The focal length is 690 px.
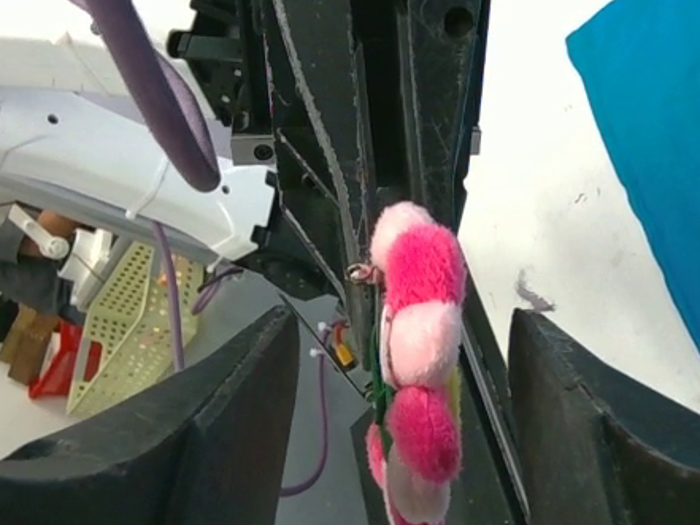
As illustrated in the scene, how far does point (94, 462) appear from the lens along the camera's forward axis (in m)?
0.07

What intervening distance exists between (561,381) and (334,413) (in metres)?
0.55

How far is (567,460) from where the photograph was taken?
8.8 cm

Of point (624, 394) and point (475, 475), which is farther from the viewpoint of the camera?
point (475, 475)

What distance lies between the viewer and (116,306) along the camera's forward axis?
1.17 metres

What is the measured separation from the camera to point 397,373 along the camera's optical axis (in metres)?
0.12

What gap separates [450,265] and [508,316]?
382 mm

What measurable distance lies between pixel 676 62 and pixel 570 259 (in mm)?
147

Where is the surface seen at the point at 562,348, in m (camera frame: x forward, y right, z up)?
(0.110, 0.035, -0.014)

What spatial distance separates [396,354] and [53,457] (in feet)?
0.20

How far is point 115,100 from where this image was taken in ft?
1.69

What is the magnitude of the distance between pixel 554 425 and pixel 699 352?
11.89 inches

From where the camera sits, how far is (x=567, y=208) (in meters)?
0.47

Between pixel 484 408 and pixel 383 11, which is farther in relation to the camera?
pixel 484 408

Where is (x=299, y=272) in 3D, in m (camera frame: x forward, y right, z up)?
(0.548, -0.038, -0.007)

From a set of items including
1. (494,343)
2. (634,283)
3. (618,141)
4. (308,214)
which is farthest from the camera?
(494,343)

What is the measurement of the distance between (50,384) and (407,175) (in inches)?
111.19

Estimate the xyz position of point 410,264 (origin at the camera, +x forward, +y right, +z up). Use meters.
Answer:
(0.122, 0.011, 0.000)

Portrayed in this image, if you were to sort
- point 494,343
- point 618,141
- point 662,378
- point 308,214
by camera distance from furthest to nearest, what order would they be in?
point 494,343, point 618,141, point 662,378, point 308,214

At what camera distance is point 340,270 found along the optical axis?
0.626 feet

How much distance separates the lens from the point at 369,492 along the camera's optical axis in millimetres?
553

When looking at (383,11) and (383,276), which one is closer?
(383,276)

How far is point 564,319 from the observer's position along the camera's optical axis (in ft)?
1.46
